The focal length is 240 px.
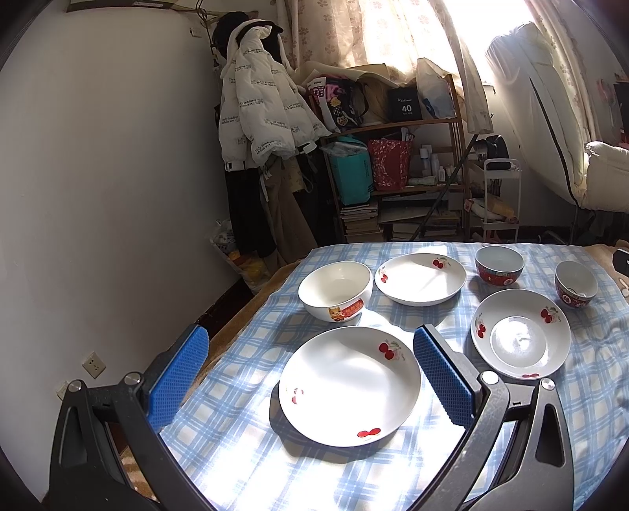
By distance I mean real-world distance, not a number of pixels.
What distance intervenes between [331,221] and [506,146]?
96.1cm

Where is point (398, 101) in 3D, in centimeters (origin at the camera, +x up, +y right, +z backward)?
(71.3, 39.9, -90.4)

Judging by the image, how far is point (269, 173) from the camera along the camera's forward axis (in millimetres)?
1095

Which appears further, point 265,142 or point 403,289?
point 265,142

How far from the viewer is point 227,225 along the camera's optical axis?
1.212 m

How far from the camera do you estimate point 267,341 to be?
0.434 m

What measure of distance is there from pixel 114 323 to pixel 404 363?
1.072 metres

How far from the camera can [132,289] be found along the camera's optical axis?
2.767 ft

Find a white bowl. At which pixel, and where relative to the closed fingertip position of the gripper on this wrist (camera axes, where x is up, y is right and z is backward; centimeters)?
(335, 290), offset (-3.3, 4.7, -34.6)

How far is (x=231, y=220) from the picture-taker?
1157 mm

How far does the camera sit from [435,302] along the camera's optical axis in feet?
1.186

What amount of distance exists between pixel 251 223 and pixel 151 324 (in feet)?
2.283

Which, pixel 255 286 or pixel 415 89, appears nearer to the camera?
pixel 415 89

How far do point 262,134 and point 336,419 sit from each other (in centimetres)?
85.3

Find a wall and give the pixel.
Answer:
[98, 177]

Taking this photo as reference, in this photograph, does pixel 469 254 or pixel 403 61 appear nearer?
pixel 469 254

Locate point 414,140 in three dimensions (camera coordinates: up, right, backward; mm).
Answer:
(638, 568, -1149)

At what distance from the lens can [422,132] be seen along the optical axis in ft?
3.671

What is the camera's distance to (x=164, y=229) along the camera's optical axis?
99.0 cm
